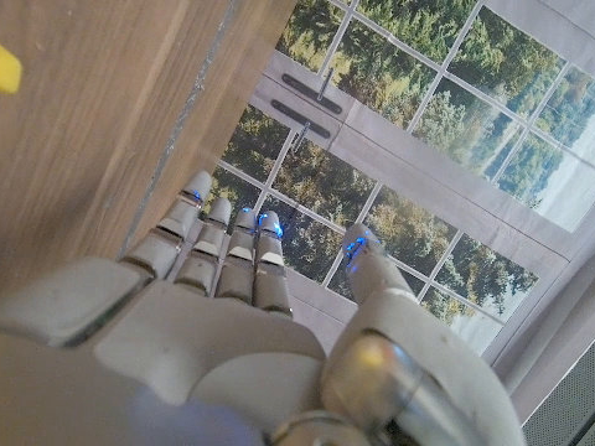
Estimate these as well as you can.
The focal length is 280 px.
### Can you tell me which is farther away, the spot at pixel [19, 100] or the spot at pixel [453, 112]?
the spot at pixel [453, 112]

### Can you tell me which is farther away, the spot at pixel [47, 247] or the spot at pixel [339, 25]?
the spot at pixel [339, 25]

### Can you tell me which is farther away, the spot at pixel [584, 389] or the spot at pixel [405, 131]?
the spot at pixel [584, 389]

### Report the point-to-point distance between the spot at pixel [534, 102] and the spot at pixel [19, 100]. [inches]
29.1 inches

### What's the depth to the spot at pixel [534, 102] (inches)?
22.2 inches

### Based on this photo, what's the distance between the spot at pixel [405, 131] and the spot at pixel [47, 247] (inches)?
22.2 inches

